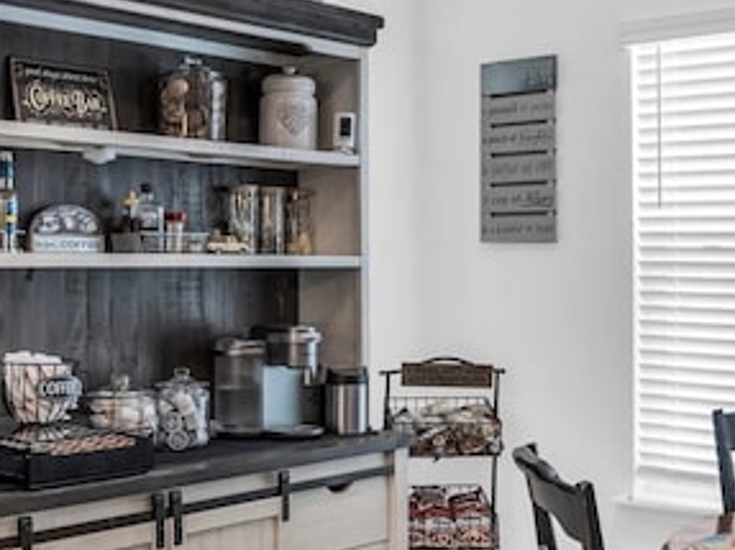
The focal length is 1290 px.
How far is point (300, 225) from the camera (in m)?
3.818
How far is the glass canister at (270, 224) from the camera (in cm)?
370.1
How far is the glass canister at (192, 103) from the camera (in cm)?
343.9
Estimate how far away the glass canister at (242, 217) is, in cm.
364.8
